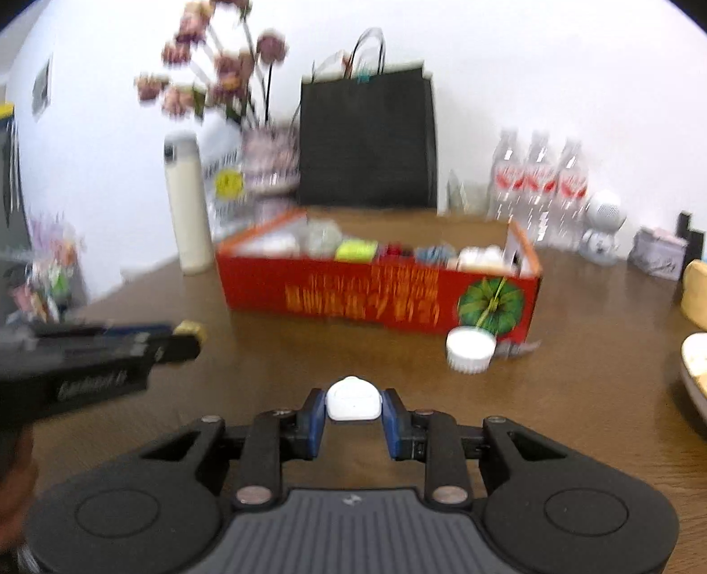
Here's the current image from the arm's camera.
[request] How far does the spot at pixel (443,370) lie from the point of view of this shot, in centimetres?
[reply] 25.4
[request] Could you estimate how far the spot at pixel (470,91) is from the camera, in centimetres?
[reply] 54.3
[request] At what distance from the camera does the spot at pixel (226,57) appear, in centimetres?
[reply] 46.8
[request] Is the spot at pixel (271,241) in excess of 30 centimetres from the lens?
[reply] yes
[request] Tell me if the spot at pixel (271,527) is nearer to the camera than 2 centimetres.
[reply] no
